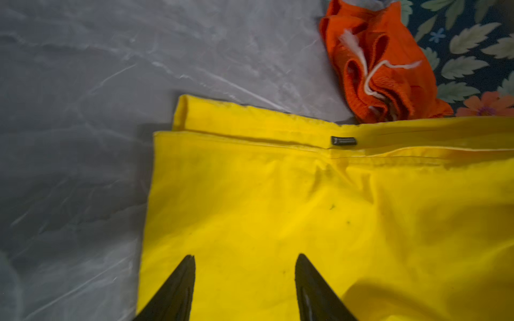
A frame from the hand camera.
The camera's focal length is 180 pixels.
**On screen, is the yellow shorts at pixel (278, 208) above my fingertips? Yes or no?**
yes

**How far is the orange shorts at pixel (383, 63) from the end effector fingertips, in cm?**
41.5 cm

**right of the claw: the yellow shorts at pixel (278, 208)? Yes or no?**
yes

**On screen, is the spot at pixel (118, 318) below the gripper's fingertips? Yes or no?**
yes

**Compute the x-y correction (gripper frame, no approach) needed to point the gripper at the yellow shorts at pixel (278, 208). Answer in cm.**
right: 3.6 cm / down: 4.0 cm

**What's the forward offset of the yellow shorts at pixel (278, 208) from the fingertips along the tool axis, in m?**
0.090 m

